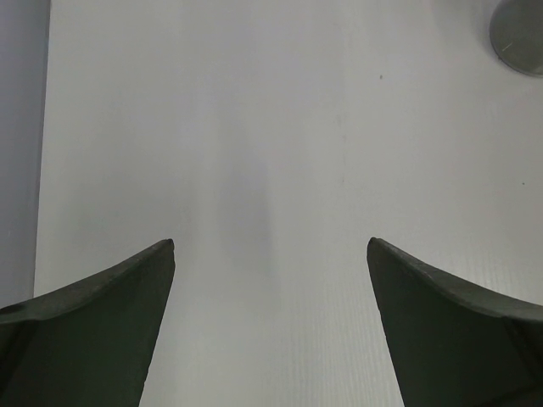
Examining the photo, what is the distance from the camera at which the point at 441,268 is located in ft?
0.880

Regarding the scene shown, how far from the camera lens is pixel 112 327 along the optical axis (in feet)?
0.302

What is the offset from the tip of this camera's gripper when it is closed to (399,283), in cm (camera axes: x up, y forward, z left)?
(-0.9, -3.7, -4.4)

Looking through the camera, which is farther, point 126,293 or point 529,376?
point 126,293

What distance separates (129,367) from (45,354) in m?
0.042

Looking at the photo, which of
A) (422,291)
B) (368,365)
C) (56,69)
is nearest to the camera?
(422,291)

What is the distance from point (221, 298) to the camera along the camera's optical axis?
287 millimetres

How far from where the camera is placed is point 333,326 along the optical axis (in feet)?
0.892

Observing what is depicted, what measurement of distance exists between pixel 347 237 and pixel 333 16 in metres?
0.211

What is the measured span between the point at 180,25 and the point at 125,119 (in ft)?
0.361

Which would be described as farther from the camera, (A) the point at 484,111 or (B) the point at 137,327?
(A) the point at 484,111

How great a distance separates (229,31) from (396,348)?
1.045ft

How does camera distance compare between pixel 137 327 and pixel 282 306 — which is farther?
pixel 282 306

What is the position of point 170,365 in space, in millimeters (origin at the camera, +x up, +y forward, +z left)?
(-138, 284, 89)

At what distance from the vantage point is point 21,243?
1.111 feet

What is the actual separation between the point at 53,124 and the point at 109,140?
0.067 meters

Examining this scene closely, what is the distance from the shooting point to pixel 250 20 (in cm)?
32.5

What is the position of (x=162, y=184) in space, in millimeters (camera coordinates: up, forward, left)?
(20, 310, 105)

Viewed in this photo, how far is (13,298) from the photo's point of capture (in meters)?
0.327

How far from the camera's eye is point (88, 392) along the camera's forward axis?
8.1 centimetres

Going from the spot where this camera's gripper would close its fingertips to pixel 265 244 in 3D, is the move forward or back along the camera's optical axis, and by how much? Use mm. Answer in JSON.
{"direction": "forward", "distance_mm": 140}

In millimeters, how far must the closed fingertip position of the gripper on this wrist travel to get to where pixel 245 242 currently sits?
145

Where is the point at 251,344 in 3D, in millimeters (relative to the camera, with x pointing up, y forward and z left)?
(-117, 278, 19)

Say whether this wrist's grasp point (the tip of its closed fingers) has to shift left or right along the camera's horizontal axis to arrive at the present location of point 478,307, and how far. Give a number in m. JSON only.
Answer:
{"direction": "right", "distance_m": 0.047}

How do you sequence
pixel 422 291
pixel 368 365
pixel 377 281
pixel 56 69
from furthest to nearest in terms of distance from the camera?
1. pixel 56 69
2. pixel 368 365
3. pixel 377 281
4. pixel 422 291

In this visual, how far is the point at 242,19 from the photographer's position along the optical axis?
1.069ft

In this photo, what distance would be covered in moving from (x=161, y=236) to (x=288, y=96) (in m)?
0.175
